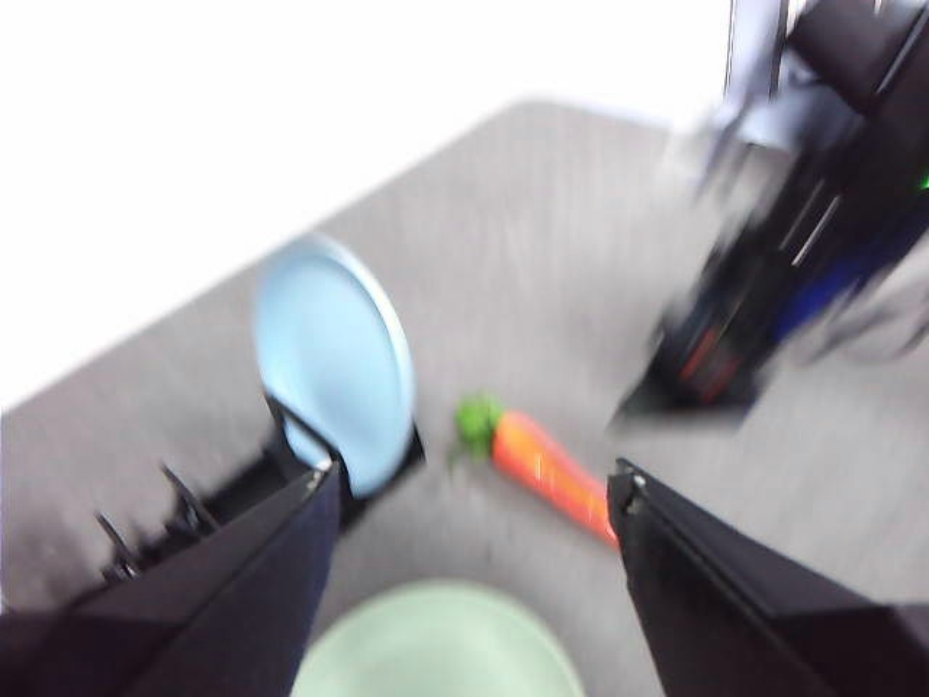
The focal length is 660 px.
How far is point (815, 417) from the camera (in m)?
0.548
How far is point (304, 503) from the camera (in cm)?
11.1
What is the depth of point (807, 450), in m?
0.527
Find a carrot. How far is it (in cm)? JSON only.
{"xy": [552, 468], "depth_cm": 52.1}
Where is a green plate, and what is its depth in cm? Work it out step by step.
Pixel: (437, 645)
Endpoints: (320, 638), (555, 638)
Span in pixels = 555 - 320 = 235 px
Actual span: about 16.7 cm
Distance = focal length * actual span / span in pixels = 660 * 16.7 / 235 = 46.9 cm
